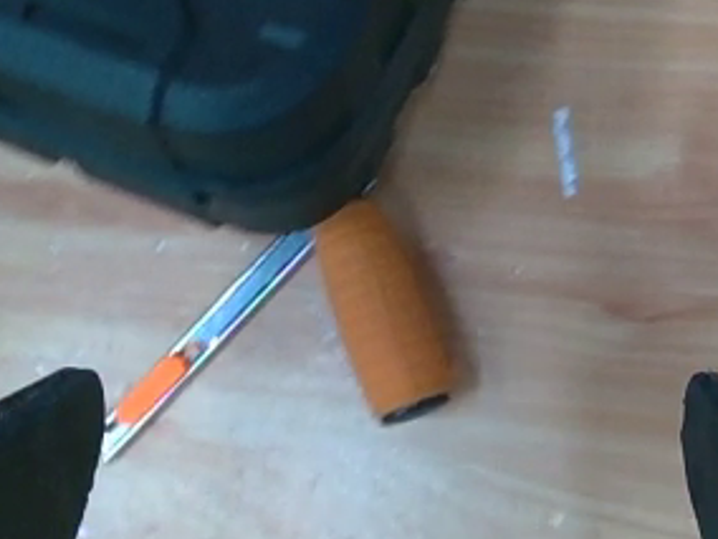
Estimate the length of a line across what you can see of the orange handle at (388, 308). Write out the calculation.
Actual size ≈ 2.7 cm
Opposite edges: (340, 327), (427, 293)
Size in the image = sqrt((427 - 340)^2 + (327 - 293)^2) = 93 px
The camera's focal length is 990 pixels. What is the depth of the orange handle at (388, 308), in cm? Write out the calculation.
Depth = focal length * actual size / size in the image = 990 * 2.7 / 93 = 28.7 cm
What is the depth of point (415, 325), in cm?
27.6
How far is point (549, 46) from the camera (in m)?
0.293
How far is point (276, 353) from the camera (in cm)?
30.6
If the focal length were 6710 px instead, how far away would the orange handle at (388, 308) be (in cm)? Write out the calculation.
Depth = focal length * actual size / size in the image = 6710 * 2.7 / 93 = 194.8 cm
